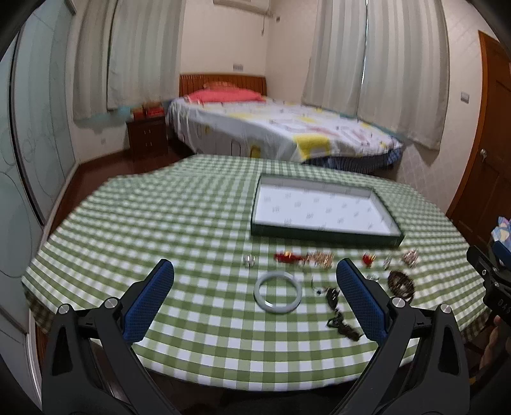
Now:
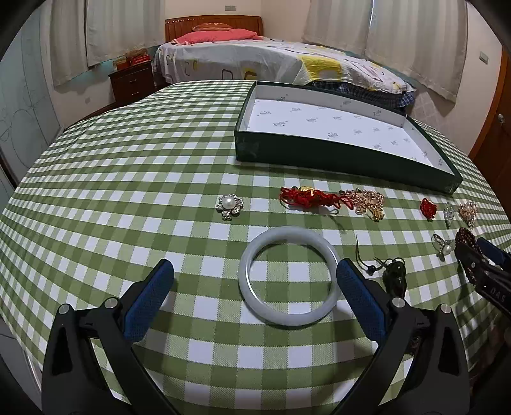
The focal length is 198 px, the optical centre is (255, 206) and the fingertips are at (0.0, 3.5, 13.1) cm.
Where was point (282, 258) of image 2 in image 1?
[273, 285]
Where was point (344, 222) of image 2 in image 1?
[306, 269]
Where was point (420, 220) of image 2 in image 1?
[360, 266]
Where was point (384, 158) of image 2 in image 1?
[339, 233]
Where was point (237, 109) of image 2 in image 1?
[248, 197]
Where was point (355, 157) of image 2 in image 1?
[320, 234]
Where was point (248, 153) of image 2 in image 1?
[257, 232]
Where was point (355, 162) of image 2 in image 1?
[320, 236]
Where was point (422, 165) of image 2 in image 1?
[366, 235]
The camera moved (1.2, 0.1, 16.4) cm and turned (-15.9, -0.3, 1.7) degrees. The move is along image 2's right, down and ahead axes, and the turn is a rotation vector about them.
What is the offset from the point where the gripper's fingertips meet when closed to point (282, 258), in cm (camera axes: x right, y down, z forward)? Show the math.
Same point in image 1: (273, 285)
Lens distortion: too large to triangulate
Depth ≈ 13.1 cm
Right of the camera ≈ 1.8 cm
Down from the camera ≈ 3.6 cm
Offset = (right, down, depth) - fingertips = (1.8, 3.6, 13.1) - (0.0, 3.5, 13.1) = (1.8, 0.1, 0.0) cm
Is that point where the fingertips would close? yes
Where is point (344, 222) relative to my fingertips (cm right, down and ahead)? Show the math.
Same point in image 1: (306, 269)
Lens distortion: small
Corrected for the turn = (306, 269) rotated by (15.9, 0.3, -1.7) degrees = (306, 211)
Shift in x = 306 - 344 = -38 px
Pixels from centre = 306 - 255 = 51 px
Depth = (focal length × move right - pixels from centre × move ahead) / shift = (198 × 1.2 - 51 × 16.4) / (-38) = (237.6 - 836.4) / (-38) = -598.8 / (-38) = 15.8 cm
Right of the camera ≈ 7.6 cm
Down from the camera ≈ 1.4 cm
Offset = (right, down, depth) - fingertips = (7.6, 1.4, 15.8) - (0.0, 3.5, 13.1) = (7.6, -2.1, 2.7) cm
Is that point where the fingertips would close? no
